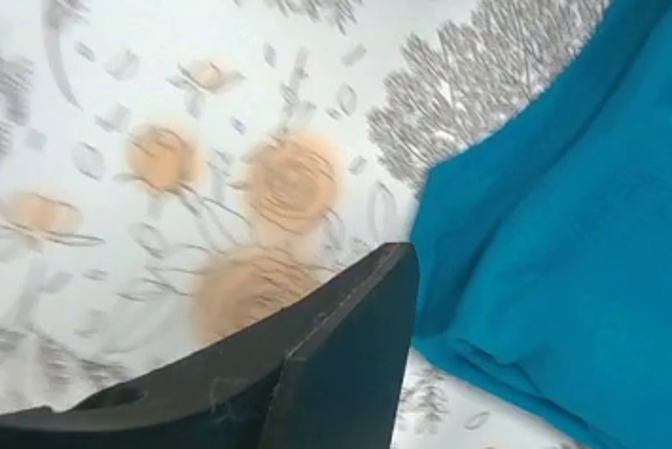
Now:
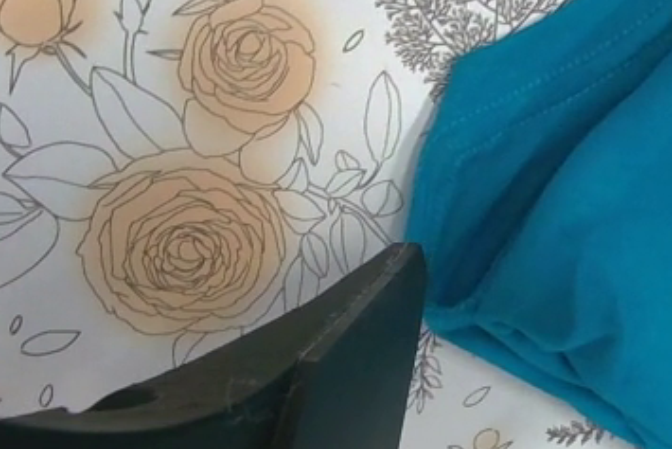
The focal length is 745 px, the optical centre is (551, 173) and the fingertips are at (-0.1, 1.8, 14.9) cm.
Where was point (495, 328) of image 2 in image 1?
[460, 347]
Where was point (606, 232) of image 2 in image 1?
[537, 274]
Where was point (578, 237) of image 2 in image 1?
[513, 278]
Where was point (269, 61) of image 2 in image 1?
[304, 184]
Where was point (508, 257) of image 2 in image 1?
[465, 294]
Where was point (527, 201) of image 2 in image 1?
[477, 256]
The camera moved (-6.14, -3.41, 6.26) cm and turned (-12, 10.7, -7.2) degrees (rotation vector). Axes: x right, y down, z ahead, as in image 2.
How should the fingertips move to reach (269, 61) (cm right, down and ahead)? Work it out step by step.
Same point in image 1: (304, 184)
Lens distortion: small
Without the rotation = (304, 184) rotated by (12, -10.7, 7.2) degrees = (140, -24)
Disparity in x = 140 − 269 = -129 px
Pixels from centre = 140 − 551 = -411 px
Depth = (focal length × move right − pixels from centre × move ahead) / disparity = (745 × (-6.14) − (-411) × 6.26) / (-129) = (-4574.3 − (-2572.86)) / (-129) = -2001.44 / (-129) = 15.5 cm
Right of the camera = (x − centre x) × depth / focal length = (269 − 551) × 15.5 / 745 = -5.9 cm
Down from the camera = (y − centre y) × depth / focal length = (61 − 173) × 15.5 / 745 = -2.3 cm
From the fingertips = (right, down, depth) − fingertips = (-5.9, -2.3, 15.5) − (-0.1, 1.8, 14.9) = (-5.8, -4.1, 0.6) cm
Would closing now pinch that exact spot? no
